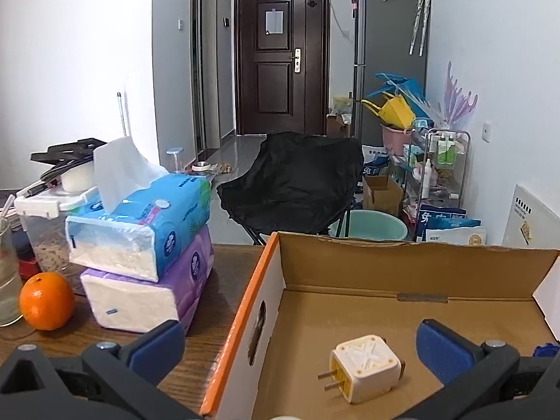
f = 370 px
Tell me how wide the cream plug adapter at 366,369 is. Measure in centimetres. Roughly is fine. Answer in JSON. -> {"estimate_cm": 5}
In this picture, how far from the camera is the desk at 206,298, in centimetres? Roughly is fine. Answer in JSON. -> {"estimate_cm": 38}
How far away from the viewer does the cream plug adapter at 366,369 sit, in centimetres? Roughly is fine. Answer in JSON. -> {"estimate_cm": 25}
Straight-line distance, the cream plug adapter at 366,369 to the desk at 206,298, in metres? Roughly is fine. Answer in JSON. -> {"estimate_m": 0.20}
